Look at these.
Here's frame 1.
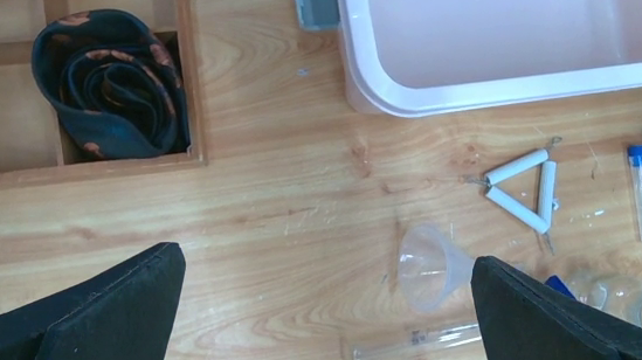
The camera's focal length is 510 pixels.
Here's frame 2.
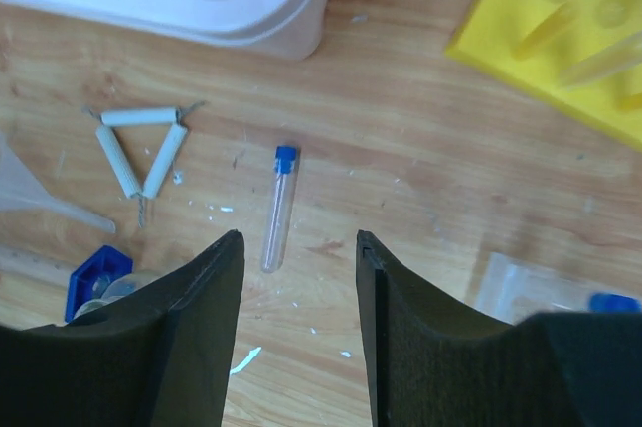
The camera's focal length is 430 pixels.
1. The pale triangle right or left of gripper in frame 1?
Right.
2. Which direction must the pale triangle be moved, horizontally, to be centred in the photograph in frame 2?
Right.
